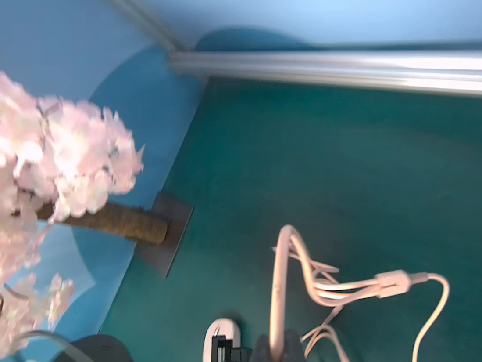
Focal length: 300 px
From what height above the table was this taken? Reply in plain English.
It's 0.407 metres up.
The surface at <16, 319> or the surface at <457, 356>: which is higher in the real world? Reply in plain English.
The surface at <16, 319> is higher.
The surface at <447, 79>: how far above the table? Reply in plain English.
It's 0.073 metres up.
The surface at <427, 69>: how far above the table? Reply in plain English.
Its height is 0.081 metres.
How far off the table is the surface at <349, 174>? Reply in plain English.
It's 0.000 metres up.
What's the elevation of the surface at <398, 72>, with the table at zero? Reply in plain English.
Its height is 0.079 metres.
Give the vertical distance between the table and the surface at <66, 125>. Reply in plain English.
It's 0.320 metres up.
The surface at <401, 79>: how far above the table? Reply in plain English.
It's 0.073 metres up.
